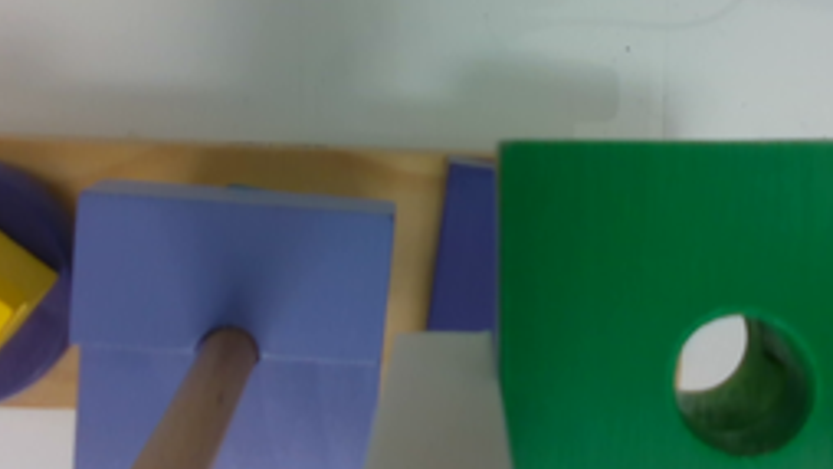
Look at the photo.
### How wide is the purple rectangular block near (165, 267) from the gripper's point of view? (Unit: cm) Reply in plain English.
To grasp the purple rectangular block near (165, 267), the gripper must open about 3.3 centimeters.

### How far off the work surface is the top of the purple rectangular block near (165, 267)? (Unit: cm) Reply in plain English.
The top of the purple rectangular block near (165, 267) is 8.7 centimeters above the work surface.

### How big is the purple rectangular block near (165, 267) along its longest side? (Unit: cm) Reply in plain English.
Based on the photo, the length of the purple rectangular block near (165, 267) is estimated at 7.6 centimeters.

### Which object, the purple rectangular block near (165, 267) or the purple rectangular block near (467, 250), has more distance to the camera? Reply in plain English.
In terms of distance to the camera, between the purple rectangular block near (165, 267) and the purple rectangular block near (467, 250) the larger belongs to the purple rectangular block near (467, 250).

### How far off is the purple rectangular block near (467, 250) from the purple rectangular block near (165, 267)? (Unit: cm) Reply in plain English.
The distance separating the purple rectangular block near (165, 267) and the purple rectangular block near (467, 250) is roughly 9.8 centimeters.

